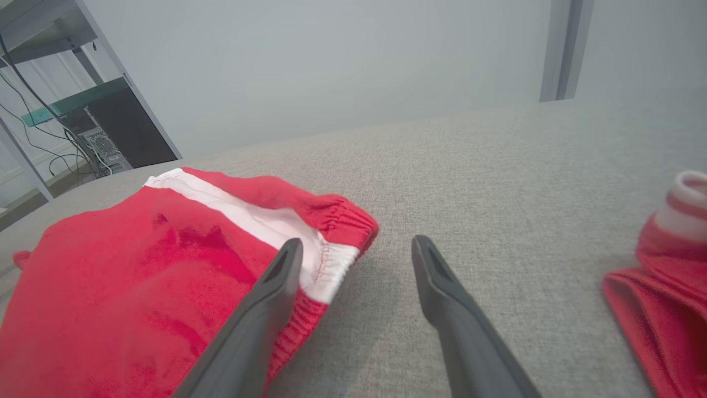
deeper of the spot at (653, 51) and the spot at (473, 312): The spot at (653, 51)
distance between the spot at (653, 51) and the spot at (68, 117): 175.6 cm
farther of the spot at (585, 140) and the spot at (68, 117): The spot at (68, 117)
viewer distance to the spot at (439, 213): 16.2 cm
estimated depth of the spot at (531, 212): 14.6 cm
